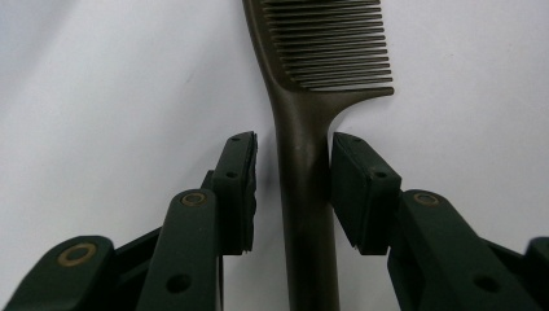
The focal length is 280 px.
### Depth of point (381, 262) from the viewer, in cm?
The depth of point (381, 262) is 11.4 cm.

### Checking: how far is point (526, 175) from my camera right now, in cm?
The camera sees point (526, 175) at a depth of 11.0 cm.

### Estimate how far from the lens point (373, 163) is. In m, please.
From where the picture was taken, point (373, 163) is about 0.076 m away.

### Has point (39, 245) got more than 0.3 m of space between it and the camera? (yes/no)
No

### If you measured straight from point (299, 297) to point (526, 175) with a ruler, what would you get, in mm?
The distance of point (299, 297) from point (526, 175) is about 101 mm.

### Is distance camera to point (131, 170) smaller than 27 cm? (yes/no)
Yes

